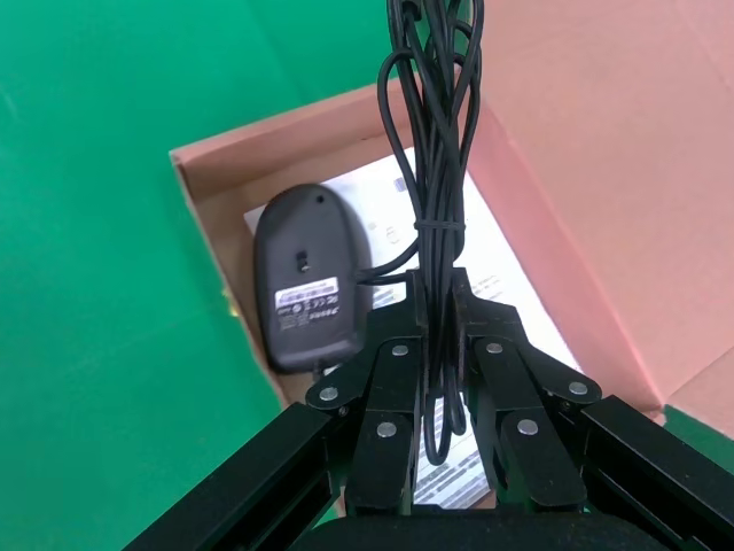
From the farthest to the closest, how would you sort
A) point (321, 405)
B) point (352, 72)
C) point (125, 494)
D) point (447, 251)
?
point (352, 72), point (125, 494), point (447, 251), point (321, 405)

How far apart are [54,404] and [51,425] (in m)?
0.01

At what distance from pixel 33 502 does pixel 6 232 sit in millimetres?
141

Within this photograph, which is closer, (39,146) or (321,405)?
(321,405)

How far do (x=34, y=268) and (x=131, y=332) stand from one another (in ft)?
0.20

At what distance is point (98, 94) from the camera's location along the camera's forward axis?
317 millimetres

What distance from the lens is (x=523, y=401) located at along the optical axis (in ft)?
0.31

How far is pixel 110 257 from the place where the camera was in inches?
11.55

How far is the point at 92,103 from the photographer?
0.32 m

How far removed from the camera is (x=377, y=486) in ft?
0.25

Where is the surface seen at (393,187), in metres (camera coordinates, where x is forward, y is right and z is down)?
(0.332, 0.018, -0.058)

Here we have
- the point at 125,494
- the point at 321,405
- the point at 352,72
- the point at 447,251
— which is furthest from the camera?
the point at 352,72

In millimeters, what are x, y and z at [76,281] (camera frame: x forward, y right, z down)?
(285, -158, 4)

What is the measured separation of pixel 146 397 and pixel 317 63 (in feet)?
0.81

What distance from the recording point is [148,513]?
0.26m

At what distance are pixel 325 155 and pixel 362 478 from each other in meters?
0.27

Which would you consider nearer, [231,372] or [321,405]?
[321,405]

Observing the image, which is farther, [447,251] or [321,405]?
[447,251]

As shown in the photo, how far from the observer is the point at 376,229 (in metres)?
0.32

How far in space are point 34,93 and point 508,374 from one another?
331 millimetres

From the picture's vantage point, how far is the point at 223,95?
1.102 ft

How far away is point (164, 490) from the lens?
26.6 centimetres

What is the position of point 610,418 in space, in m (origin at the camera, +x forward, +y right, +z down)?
(0.089, 0.045, 0.027)
